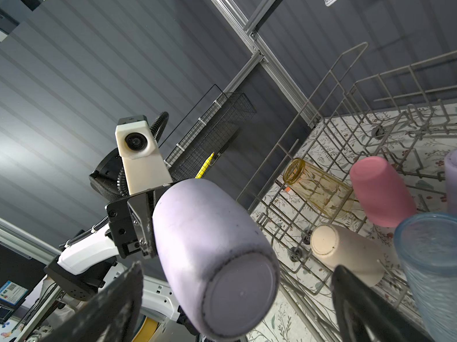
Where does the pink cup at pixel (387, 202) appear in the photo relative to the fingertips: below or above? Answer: above
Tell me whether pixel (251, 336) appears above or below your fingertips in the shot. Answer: below
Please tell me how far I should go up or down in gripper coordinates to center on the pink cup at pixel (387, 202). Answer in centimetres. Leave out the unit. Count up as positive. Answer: -11
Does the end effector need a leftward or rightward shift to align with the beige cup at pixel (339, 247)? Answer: right
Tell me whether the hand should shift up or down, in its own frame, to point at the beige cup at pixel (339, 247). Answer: down
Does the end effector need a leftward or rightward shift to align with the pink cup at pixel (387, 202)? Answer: right
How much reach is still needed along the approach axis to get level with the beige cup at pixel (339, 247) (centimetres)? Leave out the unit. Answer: 14
